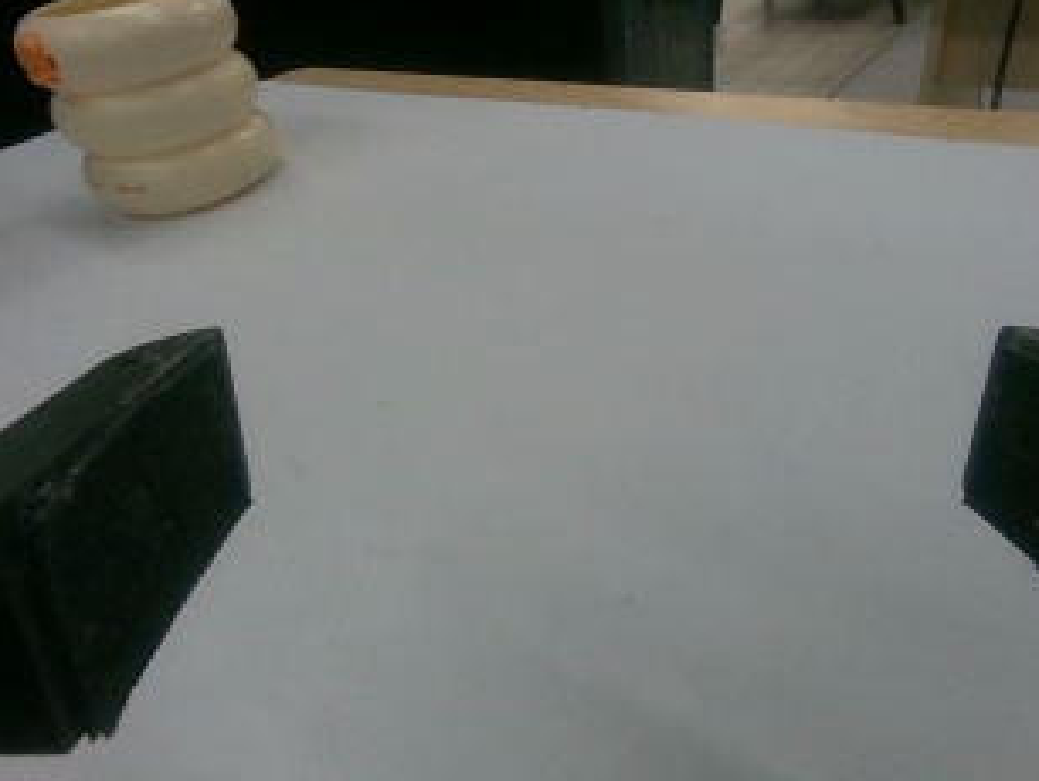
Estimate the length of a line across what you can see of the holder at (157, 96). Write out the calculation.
Real size ≈ 10.0 cm
Edges: (56, 132), (247, 61)
Size in pixels = √((247 − 56)² + (132 − 61)²) = 204 px
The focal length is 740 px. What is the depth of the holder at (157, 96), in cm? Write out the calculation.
Depth = focal length × real size ÷ size in pixels = 740 × 10.0 ÷ 204 = 36.3 cm
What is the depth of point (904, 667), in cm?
14.5
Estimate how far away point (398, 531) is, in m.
0.193
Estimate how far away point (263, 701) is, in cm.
16.0
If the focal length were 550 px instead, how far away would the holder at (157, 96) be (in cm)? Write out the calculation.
Depth = focal length × real size ÷ size in pixels = 550 × 10.0 ÷ 204 = 27.0 cm
